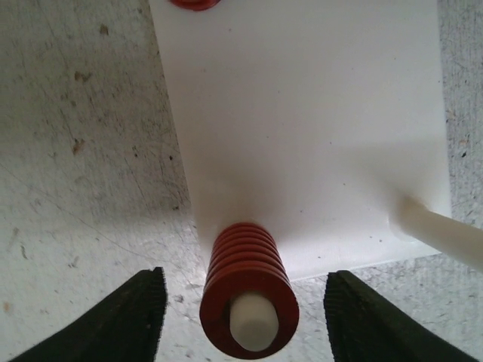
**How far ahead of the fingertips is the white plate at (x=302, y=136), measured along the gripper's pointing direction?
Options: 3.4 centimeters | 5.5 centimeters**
5.5 centimeters

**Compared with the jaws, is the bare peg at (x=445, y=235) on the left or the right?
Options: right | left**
right

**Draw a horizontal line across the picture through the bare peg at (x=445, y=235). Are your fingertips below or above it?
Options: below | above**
below

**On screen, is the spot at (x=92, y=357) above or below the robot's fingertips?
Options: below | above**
below

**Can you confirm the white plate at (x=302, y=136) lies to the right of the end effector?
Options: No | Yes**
Yes

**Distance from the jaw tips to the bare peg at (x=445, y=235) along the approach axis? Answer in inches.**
0.6 inches

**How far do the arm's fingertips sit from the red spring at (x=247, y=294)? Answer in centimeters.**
1.1 centimeters

